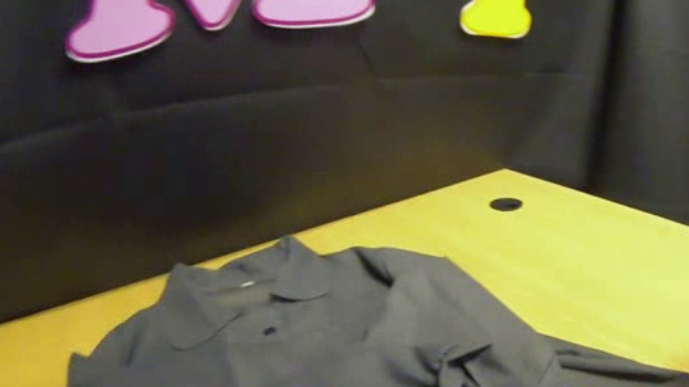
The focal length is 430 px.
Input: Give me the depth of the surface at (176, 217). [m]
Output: The depth is 0.518 m.
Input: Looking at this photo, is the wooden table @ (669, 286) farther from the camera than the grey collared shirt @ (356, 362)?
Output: yes
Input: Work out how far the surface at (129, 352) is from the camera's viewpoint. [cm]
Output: Roughly 37.3 cm.
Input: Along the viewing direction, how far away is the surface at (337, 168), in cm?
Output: The depth is 57.3 cm.
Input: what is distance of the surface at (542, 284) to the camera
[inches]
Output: 16.6 in.
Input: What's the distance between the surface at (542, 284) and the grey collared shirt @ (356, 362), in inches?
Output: My estimate is 9.5 in.
